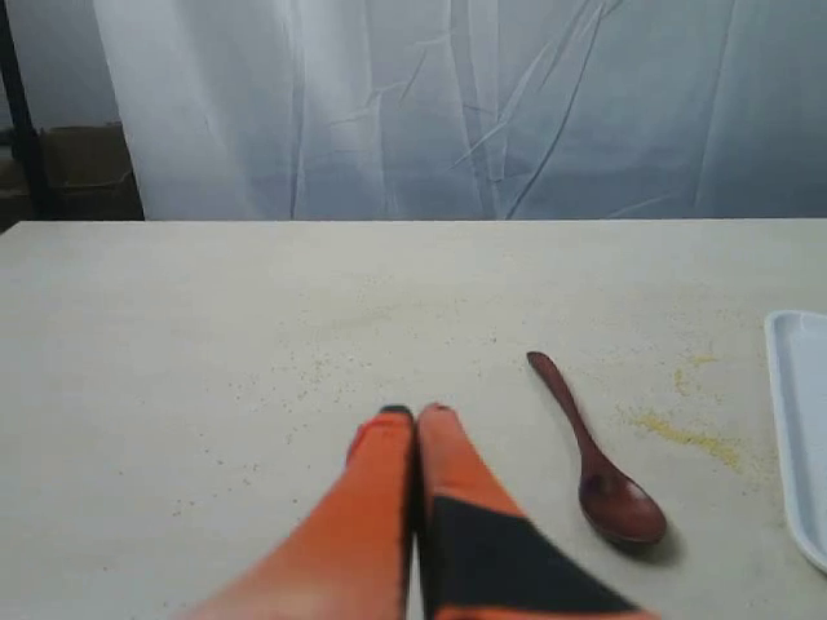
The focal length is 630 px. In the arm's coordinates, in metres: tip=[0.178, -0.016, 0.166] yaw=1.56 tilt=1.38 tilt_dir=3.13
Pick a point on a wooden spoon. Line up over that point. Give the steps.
Wooden spoon: pixel (597, 455)
Spot straight below the gripper: below the image
Error right in the image: about 0.107 m
Error up in the image: about 0.178 m
Image right, in the arm's axes = (cos(yaw), sin(yaw)) = (cos(1.56), sin(1.56)) = (0.011, 1.000)
Image up, in the arm's axes = (-sin(yaw), cos(yaw)) = (-1.000, 0.011)
Move = error right * image right + error up * image up = 0.107 * (0.011, 1.000) + 0.178 * (-1.000, 0.011) = (-0.177, 0.109) m
New position = tip + move = (0.178, -0.016) + (-0.177, 0.109) = (0.001, 0.093) m
Distance to move = sqrt((-0.177)^2 + 0.109^2) = 0.208 m
Lined up to begin with (within 0.02 m)? 0.208 >= 0.02, so no
